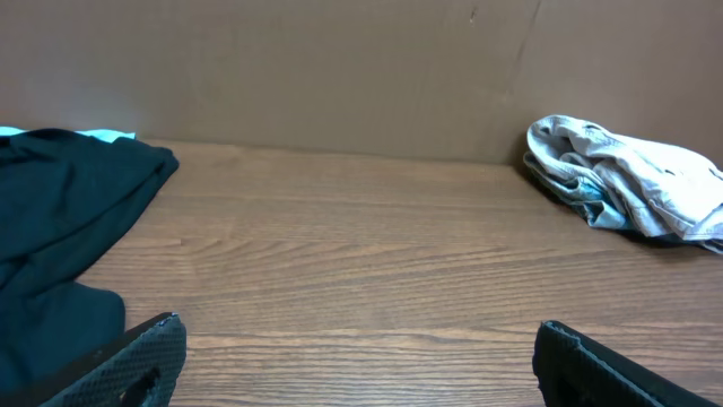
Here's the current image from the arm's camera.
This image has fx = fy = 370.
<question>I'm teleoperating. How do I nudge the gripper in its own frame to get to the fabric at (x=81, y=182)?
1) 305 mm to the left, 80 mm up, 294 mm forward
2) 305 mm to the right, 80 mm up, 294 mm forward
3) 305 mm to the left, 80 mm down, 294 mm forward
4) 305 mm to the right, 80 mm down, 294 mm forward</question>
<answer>3</answer>
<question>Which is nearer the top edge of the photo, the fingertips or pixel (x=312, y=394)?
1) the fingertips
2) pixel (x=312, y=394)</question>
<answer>1</answer>
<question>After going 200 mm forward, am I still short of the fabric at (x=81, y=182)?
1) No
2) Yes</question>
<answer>2</answer>
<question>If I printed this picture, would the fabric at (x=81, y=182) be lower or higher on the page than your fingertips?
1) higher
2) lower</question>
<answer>1</answer>
